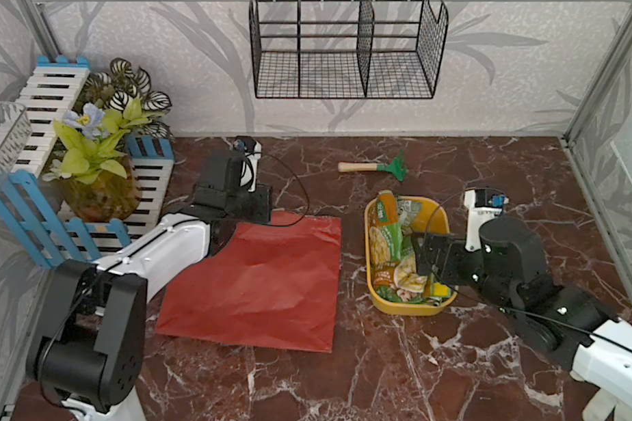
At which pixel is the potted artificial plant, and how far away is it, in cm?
(98, 166), 85.0 cm
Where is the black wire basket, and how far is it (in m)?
(310, 38), 1.061 m
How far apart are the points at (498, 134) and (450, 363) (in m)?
0.63
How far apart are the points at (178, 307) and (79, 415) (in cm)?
39.1
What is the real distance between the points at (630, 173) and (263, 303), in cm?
69.2
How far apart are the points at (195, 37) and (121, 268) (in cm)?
67.0
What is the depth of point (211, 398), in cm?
84.5
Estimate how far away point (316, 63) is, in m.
1.11
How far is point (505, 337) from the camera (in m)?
0.92
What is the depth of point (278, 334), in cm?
89.2
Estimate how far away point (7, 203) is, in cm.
84.6
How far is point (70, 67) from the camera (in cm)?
97.6
